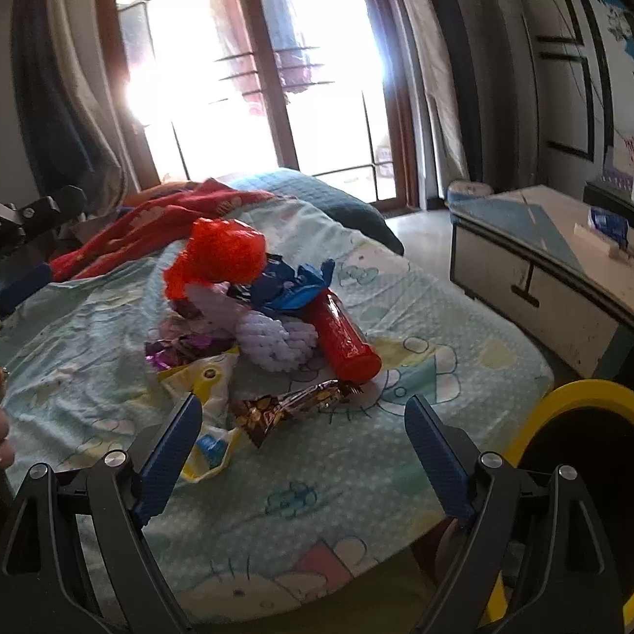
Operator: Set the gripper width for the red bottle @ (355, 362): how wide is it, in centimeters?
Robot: 3.0 centimeters
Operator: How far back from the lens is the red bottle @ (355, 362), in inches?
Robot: 7.9 inches
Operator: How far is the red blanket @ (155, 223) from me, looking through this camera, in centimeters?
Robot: 52.6 centimeters
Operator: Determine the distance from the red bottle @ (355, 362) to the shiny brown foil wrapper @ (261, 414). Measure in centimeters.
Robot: 7.2 centimeters
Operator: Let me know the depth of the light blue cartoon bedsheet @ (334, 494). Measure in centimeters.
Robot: 14.7 centimeters
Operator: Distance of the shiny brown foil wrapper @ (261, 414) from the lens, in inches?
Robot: 6.7 inches
